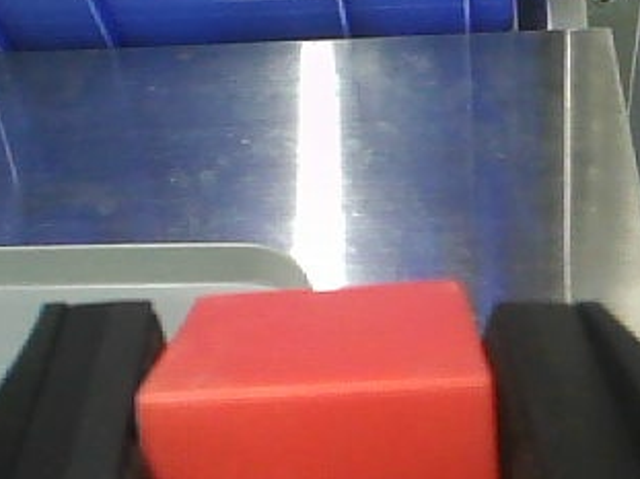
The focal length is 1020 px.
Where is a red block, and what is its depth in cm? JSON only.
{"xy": [322, 436], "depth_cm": 9.4}
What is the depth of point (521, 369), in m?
0.101
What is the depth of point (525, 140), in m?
0.480
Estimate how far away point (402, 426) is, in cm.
9.5
